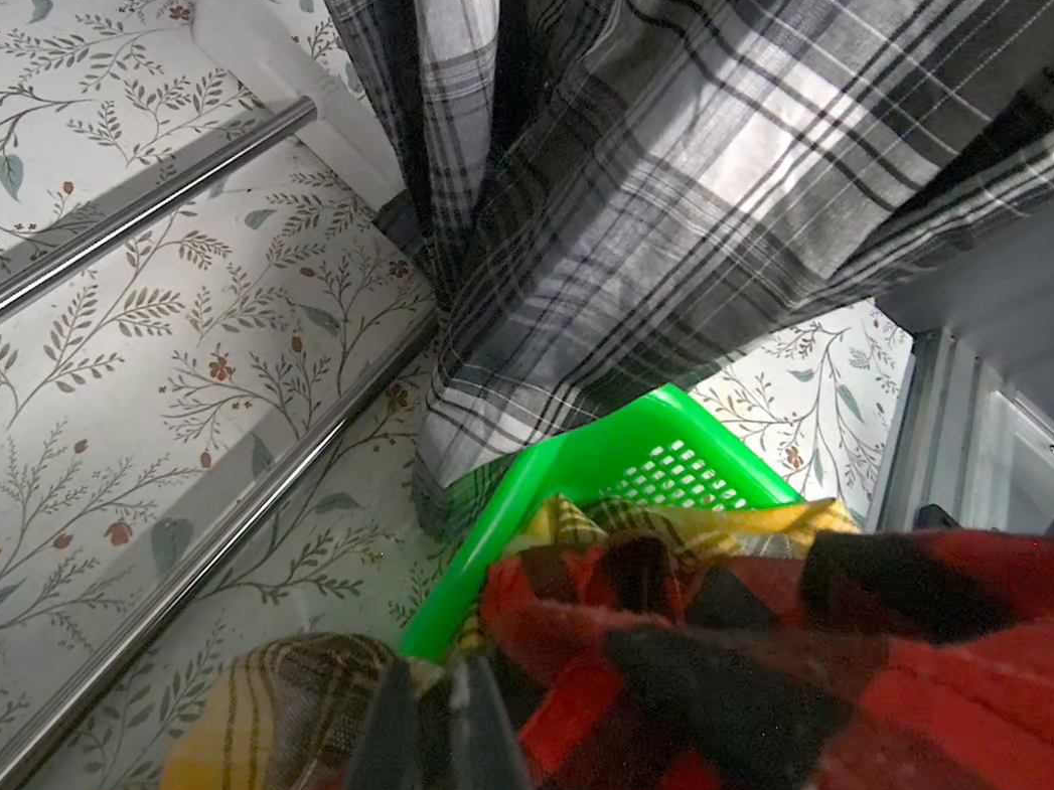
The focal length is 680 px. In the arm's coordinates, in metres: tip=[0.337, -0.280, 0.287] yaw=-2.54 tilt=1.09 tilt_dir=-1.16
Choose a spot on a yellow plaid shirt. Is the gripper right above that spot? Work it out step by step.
Yellow plaid shirt: at (258, 711)
Spot straight below the gripper: (272, 747)
Offset right in the picture ~ -0.005 m
Offset up in the picture ~ 0.010 m
Picture right, in the arm's axes = (cos(yaw), sin(yaw)) = (cos(-2.54), sin(-2.54)) = (-0.824, -0.566)
Picture up, in the arm's axes = (-sin(yaw), cos(yaw)) = (0.566, -0.824)
Move = offset right * picture right + offset up * picture up = -0.005 * (-0.824, -0.566) + 0.010 * (0.566, -0.824) = (0.010, -0.005) m
New position = tip + move = (0.337, -0.280) + (0.010, -0.005) = (0.347, -0.285) m
Length of the move = sqrt(0.010**2 + (-0.005)**2) = 0.011 m
Lined up (within 0.02 m)? 0.011 < 0.02, so yes
